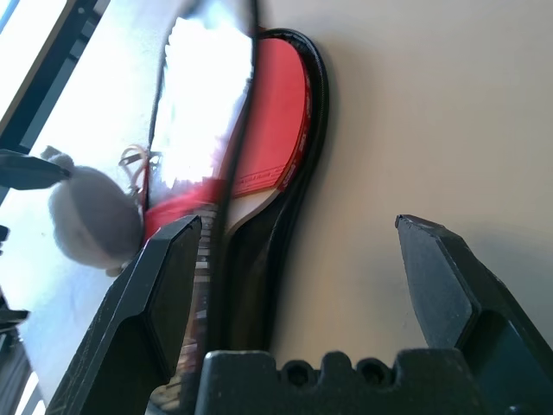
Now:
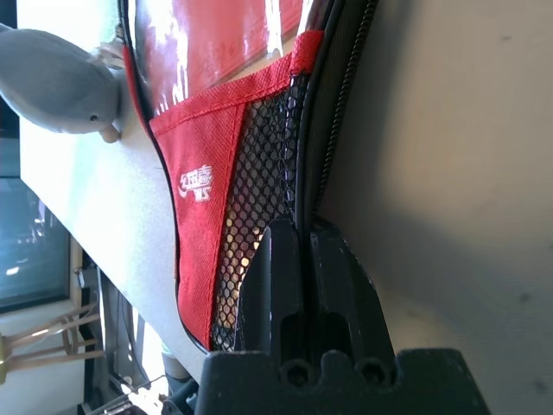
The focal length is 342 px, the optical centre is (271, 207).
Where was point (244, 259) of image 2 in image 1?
out of view
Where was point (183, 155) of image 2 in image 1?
hidden
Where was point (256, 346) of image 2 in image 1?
on the gripper
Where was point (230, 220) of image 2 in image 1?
out of view
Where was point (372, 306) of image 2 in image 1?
on the gripper
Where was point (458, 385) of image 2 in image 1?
on the gripper
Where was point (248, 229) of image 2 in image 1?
out of view
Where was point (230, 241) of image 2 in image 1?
out of view
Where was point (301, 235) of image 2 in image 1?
on the gripper
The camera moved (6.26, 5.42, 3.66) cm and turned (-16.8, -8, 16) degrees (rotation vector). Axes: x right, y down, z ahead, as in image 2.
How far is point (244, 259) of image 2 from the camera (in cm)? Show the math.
In image 1: out of view, so can't triangulate
Depth by eye ~ 14.1 cm
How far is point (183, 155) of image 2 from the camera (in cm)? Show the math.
In image 1: hidden, so can't triangulate
Depth by eye ~ 17.2 cm
